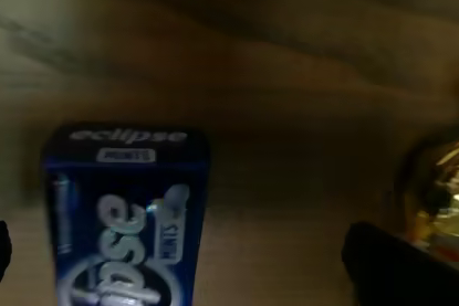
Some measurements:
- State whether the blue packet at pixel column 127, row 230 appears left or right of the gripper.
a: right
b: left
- b
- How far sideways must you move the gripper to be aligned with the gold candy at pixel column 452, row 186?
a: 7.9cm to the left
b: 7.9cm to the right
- b
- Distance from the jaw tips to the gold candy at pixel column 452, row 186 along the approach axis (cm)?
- 1.0cm
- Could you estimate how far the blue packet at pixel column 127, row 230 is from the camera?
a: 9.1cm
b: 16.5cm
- a
